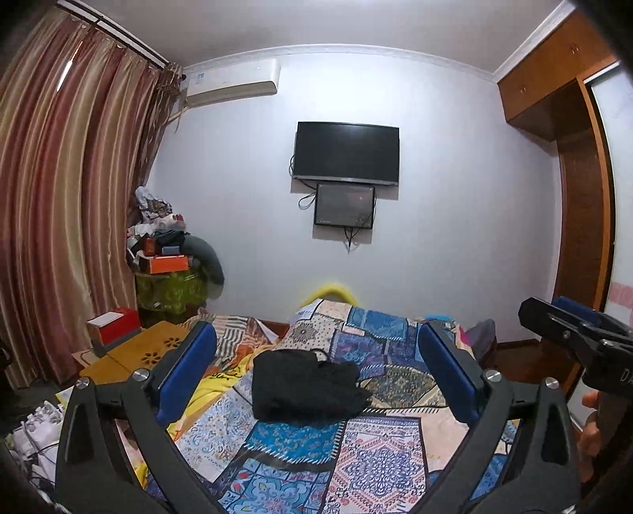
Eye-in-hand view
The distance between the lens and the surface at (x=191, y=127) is 1.72 metres.
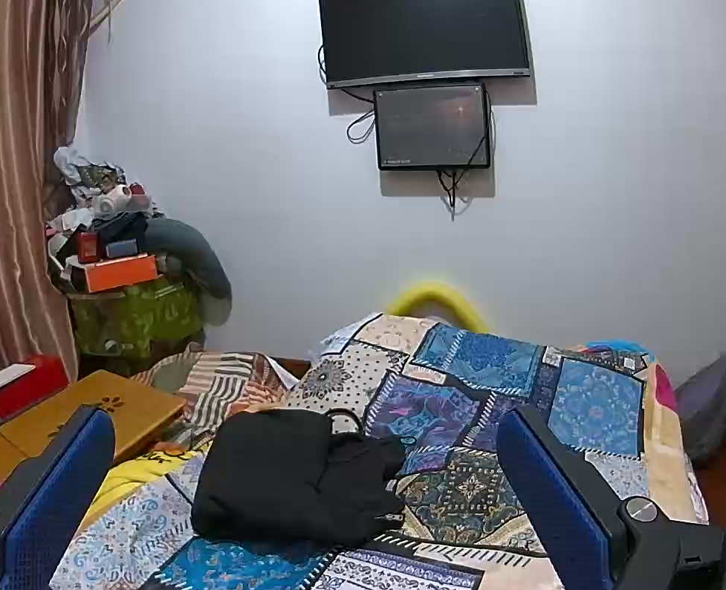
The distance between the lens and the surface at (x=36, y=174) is 1.58 metres.
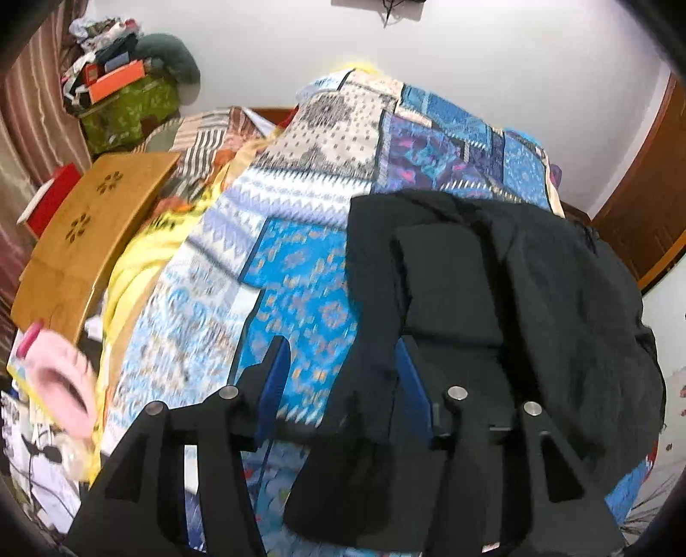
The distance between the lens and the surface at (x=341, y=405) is 0.22 metres.
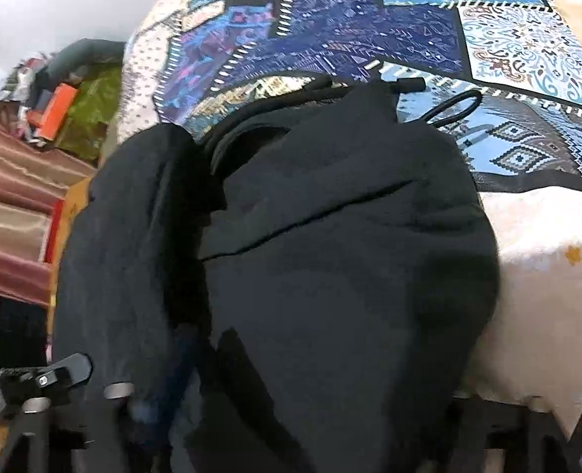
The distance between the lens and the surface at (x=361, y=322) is 0.09 metres.
